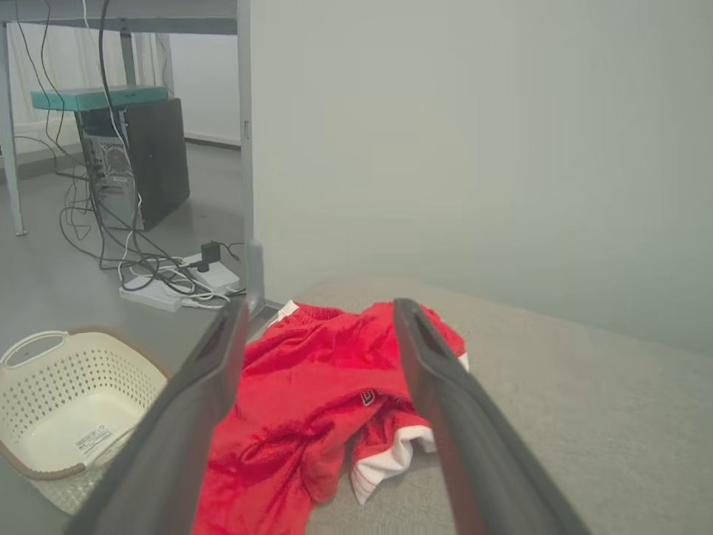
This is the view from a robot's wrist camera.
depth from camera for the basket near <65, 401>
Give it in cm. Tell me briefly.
65.2 centimeters or so.
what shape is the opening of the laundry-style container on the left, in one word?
oval
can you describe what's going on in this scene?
a gripper's two dark fingers reach over a crumpled red piece of clothing with white trim, lying on a greyish beige surface next to a pale panel. a cream plastic basket sits to the left. behind it, there's a black computer tower and a tangle of cables and power strips on a grey floor.
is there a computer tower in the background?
yes, there's a black one at the upper left with a teal object on top.
